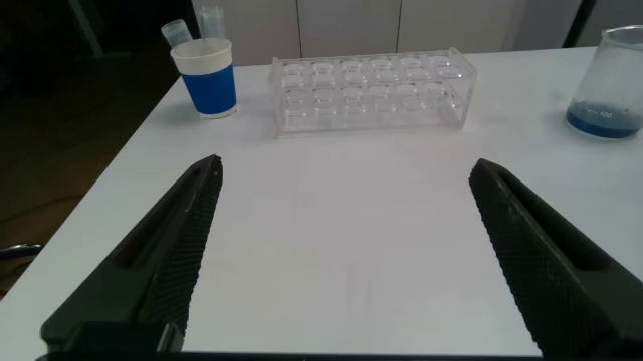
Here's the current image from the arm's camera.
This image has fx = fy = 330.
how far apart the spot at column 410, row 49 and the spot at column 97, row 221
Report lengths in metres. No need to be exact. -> I'd say 1.28m.
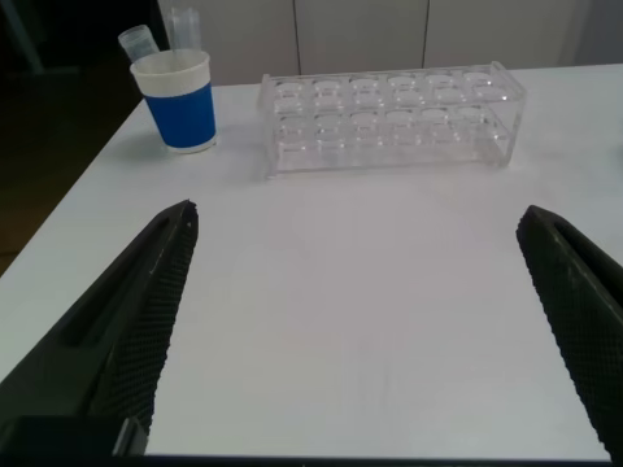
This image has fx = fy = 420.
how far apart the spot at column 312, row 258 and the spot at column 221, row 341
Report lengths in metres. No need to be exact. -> I'd say 0.09m.
